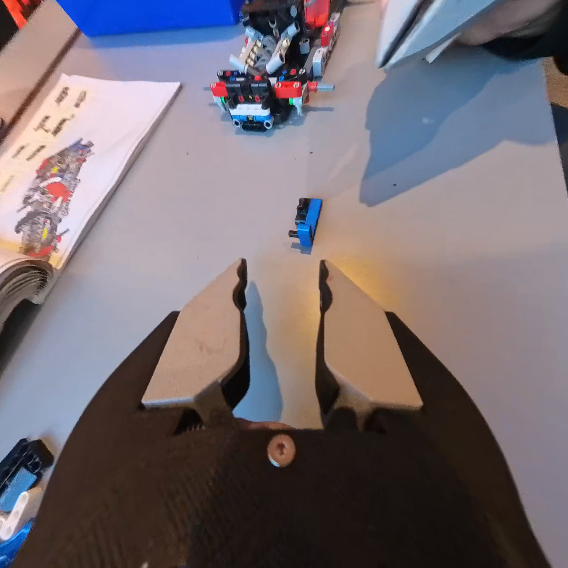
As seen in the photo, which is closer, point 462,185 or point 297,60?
point 462,185

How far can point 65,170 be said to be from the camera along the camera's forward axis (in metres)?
0.257

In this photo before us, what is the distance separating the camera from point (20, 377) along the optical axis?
0.605 feet

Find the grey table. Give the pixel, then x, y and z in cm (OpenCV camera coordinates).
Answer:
[184,215], at (-8.7, -6.0, 20.8)

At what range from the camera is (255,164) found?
212 mm

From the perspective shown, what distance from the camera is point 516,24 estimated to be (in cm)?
17.6

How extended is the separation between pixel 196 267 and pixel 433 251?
170 mm

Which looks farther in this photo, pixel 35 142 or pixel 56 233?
pixel 35 142

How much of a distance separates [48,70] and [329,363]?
577 mm

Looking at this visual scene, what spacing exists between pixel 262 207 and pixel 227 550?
189mm

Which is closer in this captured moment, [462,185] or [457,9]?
[457,9]

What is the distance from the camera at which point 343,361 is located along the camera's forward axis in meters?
0.073

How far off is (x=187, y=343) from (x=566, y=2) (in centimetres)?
33.2

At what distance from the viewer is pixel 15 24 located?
1444 millimetres

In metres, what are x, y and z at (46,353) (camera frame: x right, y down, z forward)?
(-0.187, 0.055, 0.188)

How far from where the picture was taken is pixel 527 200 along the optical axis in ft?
0.508

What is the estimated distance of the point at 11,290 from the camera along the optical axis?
0.184m

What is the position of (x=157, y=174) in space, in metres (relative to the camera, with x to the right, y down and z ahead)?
(-0.124, -0.107, 0.232)
